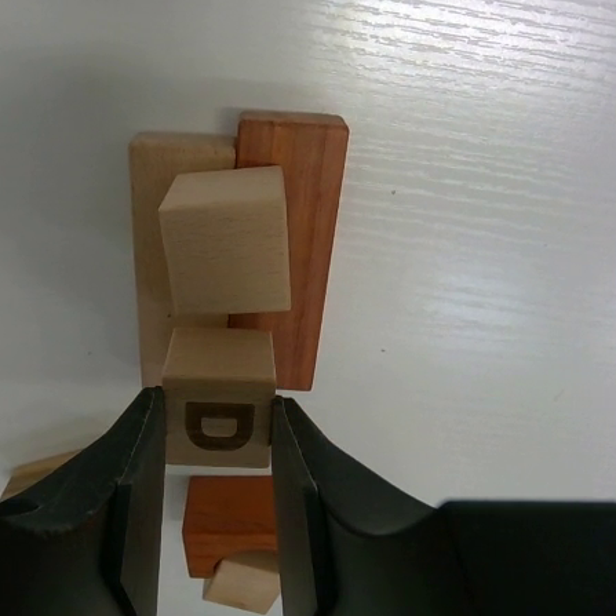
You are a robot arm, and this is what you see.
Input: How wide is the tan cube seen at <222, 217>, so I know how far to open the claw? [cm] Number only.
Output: 2.9
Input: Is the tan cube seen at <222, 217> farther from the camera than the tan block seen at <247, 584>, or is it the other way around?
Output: tan block
